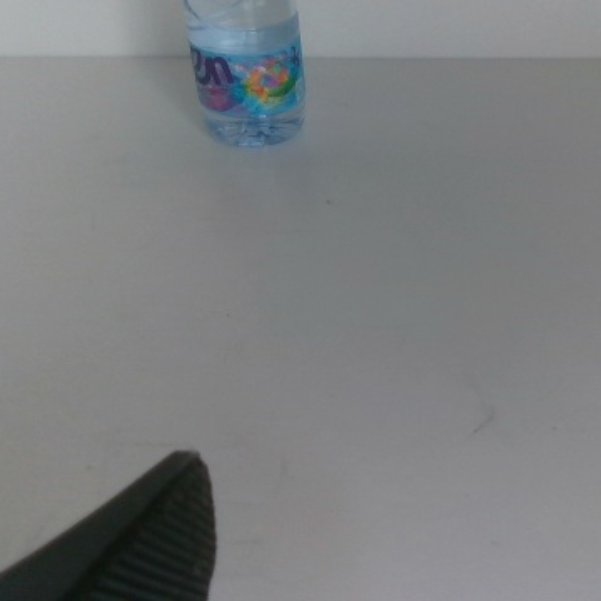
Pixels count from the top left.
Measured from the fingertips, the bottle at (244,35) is 38.0 cm away.
